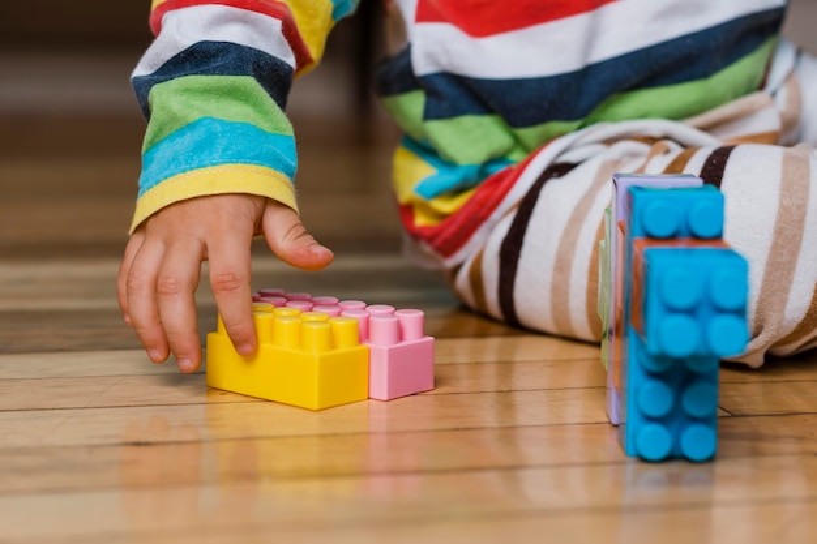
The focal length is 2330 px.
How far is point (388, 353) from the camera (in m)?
0.983
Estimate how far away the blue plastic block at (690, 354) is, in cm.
85.0
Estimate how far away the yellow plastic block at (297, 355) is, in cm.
96.6
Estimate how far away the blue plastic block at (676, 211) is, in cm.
86.3
